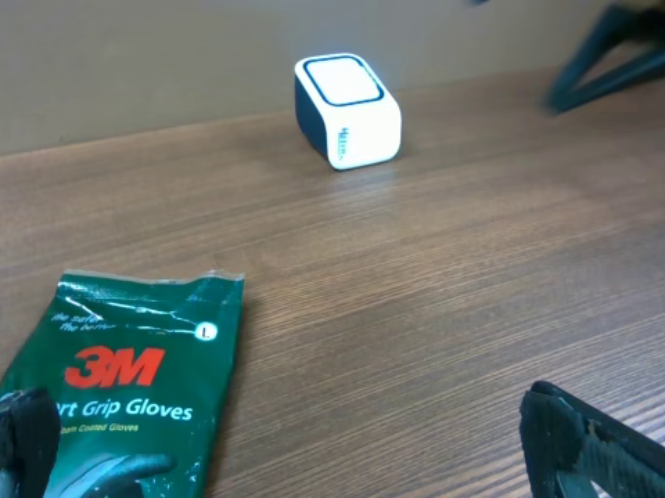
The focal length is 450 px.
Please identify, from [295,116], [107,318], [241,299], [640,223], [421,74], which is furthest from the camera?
[421,74]

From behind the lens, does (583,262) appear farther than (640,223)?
No

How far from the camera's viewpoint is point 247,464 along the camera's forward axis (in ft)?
0.769

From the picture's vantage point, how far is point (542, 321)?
12.88 inches

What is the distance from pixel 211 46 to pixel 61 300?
374mm

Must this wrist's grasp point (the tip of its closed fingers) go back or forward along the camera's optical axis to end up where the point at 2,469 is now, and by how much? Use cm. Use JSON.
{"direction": "back", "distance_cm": 2.3}

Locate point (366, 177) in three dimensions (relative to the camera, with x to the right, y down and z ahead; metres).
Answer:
(0.034, -0.075, 0.479)

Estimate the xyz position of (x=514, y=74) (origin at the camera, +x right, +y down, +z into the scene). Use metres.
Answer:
(0.295, -0.286, 0.757)

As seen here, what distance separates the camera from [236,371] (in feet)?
0.920

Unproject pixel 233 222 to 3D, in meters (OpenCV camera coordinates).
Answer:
(-0.092, -0.025, 0.407)

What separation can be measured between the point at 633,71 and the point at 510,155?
10.49 inches

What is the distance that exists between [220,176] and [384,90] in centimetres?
19.9

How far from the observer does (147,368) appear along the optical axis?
0.257m

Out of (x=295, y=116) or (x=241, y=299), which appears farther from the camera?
(x=295, y=116)

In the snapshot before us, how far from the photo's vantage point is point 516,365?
29.5cm

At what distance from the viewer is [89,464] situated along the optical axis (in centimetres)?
20.9

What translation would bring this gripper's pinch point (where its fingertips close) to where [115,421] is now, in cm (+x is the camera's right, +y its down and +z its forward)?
(-10.6, 5.8, 13.3)

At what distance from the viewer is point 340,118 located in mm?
461

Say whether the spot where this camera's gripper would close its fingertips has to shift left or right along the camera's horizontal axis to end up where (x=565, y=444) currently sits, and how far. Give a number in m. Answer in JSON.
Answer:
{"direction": "right", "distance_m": 0.049}

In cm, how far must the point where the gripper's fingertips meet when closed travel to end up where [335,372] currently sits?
19.4

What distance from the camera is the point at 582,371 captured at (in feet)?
0.966

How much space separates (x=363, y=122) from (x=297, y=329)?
0.821ft

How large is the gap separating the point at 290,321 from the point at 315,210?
0.142m

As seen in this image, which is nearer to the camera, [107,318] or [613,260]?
[107,318]

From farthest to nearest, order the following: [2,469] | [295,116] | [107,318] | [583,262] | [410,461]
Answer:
[295,116] → [583,262] → [107,318] → [410,461] → [2,469]

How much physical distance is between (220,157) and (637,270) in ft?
1.350

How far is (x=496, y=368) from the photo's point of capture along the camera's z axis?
29.3 centimetres
